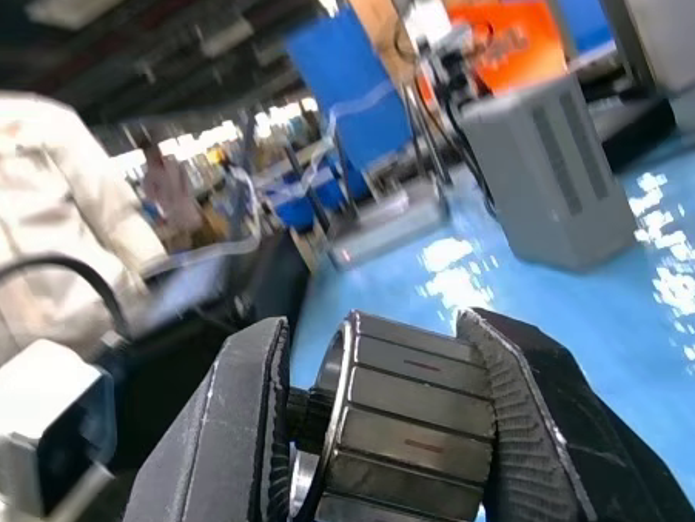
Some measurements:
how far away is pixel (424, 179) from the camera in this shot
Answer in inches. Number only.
46.1
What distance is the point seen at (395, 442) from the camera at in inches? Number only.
3.2
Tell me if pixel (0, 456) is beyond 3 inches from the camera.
yep
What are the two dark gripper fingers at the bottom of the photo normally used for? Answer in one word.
Grasping
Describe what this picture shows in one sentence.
A gripper holds a round, segmented metal part in a blurry, tilted view of an industrial space with machines and people in the background.
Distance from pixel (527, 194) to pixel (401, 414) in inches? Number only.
20.5
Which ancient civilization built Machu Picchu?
The Inca
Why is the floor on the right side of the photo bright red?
The floor there isn't red; it is a shiny blue.
